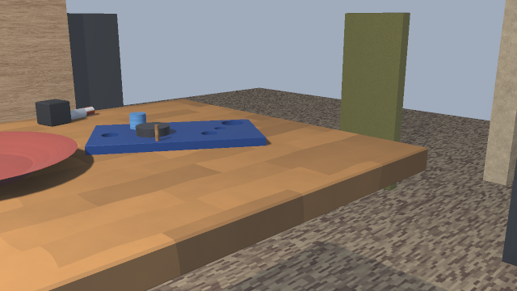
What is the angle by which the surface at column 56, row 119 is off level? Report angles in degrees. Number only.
90
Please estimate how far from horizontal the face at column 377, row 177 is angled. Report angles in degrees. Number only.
90
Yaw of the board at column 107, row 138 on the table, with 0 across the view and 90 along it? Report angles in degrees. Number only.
12
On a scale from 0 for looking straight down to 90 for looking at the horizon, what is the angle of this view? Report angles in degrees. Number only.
75
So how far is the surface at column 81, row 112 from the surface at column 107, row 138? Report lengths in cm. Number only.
20
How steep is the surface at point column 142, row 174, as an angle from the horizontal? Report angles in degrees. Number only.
0
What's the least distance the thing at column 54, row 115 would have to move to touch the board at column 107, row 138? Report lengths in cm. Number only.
8
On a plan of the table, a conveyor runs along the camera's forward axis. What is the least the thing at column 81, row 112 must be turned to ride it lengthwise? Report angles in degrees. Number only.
27
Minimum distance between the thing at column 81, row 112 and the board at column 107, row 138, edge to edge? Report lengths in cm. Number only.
10
